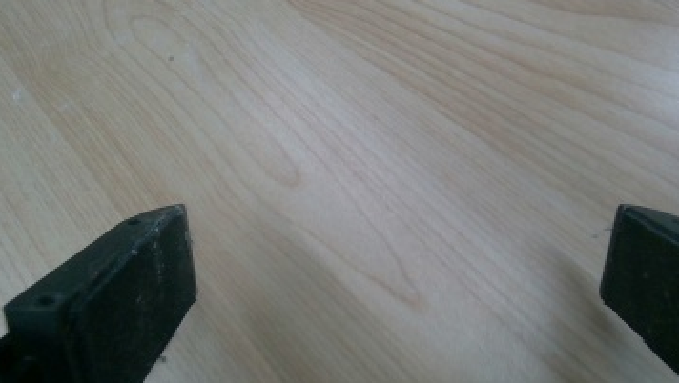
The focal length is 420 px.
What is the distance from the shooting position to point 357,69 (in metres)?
0.14

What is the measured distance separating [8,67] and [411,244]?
0.16m

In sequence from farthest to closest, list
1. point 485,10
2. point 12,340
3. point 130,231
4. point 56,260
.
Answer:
point 485,10
point 56,260
point 130,231
point 12,340

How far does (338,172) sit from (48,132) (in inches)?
3.99

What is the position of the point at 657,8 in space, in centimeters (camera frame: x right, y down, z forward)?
(10.9, -6.3, 13.6)

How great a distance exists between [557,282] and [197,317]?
0.303ft

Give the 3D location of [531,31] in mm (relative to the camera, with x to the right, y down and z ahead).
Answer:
(66, -55, 138)

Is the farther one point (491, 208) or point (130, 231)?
point (491, 208)

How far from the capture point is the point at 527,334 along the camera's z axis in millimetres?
96

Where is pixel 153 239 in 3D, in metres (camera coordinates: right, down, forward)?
(-0.034, 0.009, 0.077)

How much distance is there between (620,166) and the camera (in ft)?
0.37

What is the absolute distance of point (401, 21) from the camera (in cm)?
14.8

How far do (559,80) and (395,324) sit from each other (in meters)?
0.09

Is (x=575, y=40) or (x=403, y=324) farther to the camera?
(x=575, y=40)

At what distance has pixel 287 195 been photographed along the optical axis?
0.12 m

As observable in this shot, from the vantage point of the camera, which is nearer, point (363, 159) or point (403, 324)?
point (403, 324)

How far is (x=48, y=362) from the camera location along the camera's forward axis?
0.187 ft

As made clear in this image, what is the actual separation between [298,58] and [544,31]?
0.09 meters

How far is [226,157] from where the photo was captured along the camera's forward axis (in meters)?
0.13

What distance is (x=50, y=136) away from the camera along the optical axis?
144 millimetres

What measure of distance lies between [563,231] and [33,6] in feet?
0.71

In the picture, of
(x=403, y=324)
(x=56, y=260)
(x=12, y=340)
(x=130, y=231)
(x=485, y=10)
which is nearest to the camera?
(x=12, y=340)

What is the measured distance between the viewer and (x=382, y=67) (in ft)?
0.46
